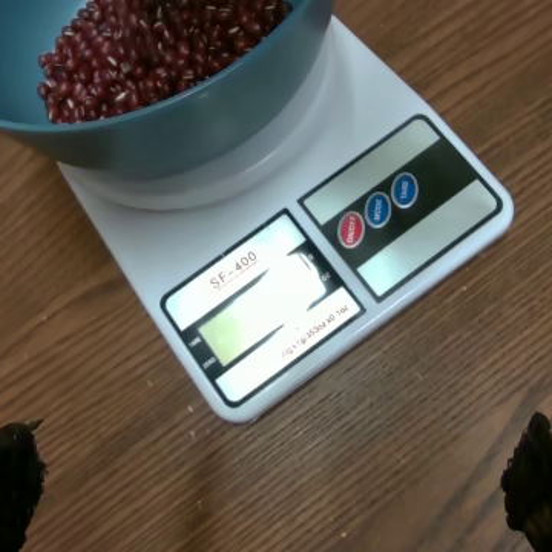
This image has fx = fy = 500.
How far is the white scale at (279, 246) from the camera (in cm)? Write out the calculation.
Physical size ≈ 15.1 cm
Opposite edges: (143, 303), (428, 106)
Size in the image = √((428 - 143)² + (303 - 106)²) = 346 px
Depth = focal length × physical size / size in the image = 500 × 15.1 / 346 = 21.8 cm
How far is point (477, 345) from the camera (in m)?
0.206
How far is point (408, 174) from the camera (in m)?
0.213
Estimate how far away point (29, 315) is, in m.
0.240
